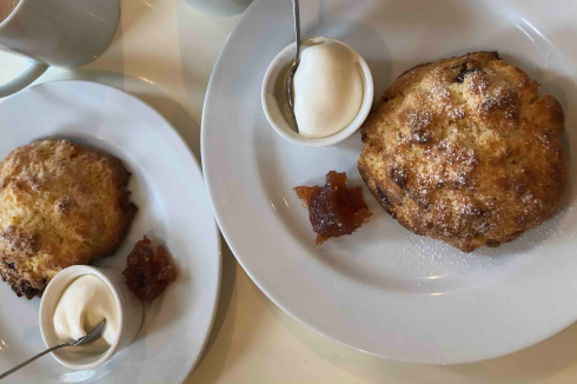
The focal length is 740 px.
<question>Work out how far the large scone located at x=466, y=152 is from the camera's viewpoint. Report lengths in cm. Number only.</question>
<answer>39.4</answer>
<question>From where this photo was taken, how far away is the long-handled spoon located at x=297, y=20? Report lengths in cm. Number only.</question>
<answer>43.5</answer>
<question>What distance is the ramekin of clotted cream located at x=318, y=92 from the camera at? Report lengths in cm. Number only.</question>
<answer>42.1</answer>
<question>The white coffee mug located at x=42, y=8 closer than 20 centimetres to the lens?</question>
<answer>no</answer>
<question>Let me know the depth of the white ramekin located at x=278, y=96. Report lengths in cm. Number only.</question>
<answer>44.4</answer>
